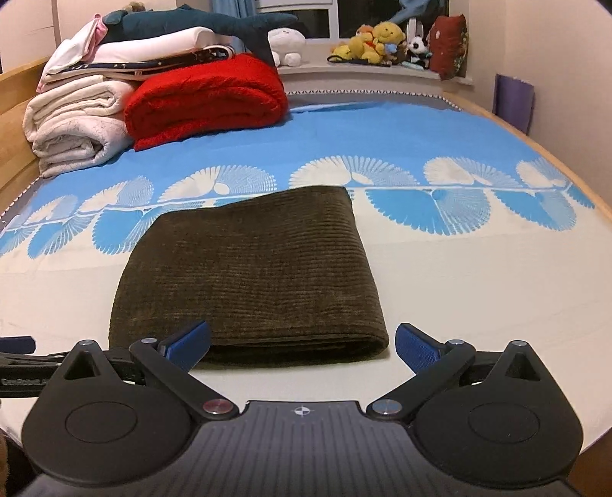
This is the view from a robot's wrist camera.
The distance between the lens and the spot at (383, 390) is 11 in.
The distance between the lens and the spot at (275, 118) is 35 in.
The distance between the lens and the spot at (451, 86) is 46 in.
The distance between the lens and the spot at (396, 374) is 11 in.
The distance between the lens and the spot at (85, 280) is 16 in.
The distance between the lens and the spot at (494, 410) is 2 in.
